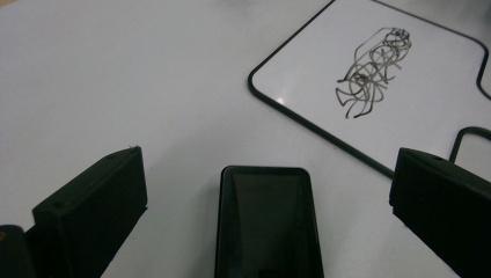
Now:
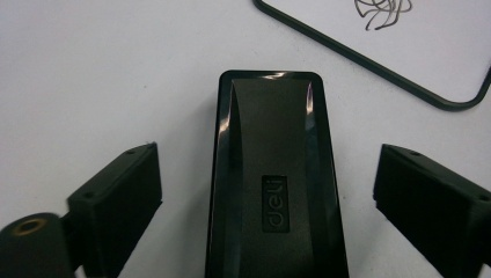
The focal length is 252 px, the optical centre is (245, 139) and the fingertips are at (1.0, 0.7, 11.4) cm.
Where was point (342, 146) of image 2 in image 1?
[328, 230]
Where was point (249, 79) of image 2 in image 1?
[248, 174]
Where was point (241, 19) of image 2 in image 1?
[238, 104]
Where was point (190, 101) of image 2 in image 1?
[192, 184]
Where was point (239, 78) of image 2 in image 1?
[238, 173]
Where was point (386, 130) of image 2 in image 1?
[366, 213]
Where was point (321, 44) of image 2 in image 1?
[308, 129]
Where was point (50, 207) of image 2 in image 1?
out of view
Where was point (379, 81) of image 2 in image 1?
[359, 165]
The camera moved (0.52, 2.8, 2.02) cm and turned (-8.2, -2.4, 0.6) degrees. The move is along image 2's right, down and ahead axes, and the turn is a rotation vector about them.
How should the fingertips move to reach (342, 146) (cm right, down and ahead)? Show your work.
Same point in image 1: (328, 230)
Lens distortion: small
Without the rotation = (328, 230) rotated by (8.2, 2.4, -0.6) degrees = (337, 191)
Disparity in y = 191 - 146 = 45 px
Pixels from centre = 191 - 139 = 52 px
Depth = (focal length · move down - pixels from centre · move ahead) / disparity = (252 · 2.8 - 52 · 2.02) / 45 = (705.6 - 105.04) / 45 = 600.56 / 45 = 13.3 cm
Right of the camera = (x - centre x) · depth / focal length = (342 - 245) · 13.3 / 252 = 5.1 cm
Down from the camera = (y - centre y) · depth / focal length = (146 - 139) · 13.3 / 252 = 0.4 cm
Offset = (right, down, depth) - fingertips = (5.1, 0.4, 13.3) - (1.0, 0.7, 11.4) = (4.1, -0.3, 1.9) cm
Between the fingers? no
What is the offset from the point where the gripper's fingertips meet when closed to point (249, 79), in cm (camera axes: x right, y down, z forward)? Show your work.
Same point in image 1: (248, 174)
Lens distortion: small
Without the rotation = (248, 174) rotated by (8.2, 2.4, -0.6) degrees = (259, 138)
Disparity in y = 138 - 79 = 59 px
Pixels from centre = 138 - 139 = -1 px
Depth = (focal length · move down - pixels from centre · move ahead) / disparity = (252 · 2.8 - (-1) · 2.02) / 59 = (705.6 - (-2.02)) / 59 = 707.62 / 59 = 12.0 cm
Right of the camera = (x - centre x) · depth / focal length = (249 - 245) · 12.0 / 252 = 0.2 cm
Down from the camera = (y - centre y) · depth / focal length = (79 - 139) · 12.0 / 252 = -2.9 cm
Offset = (right, down, depth) - fingertips = (0.2, -2.9, 12.0) - (1.0, 0.7, 11.4) = (-0.8, -3.6, 0.6) cm
Between the fingers? no
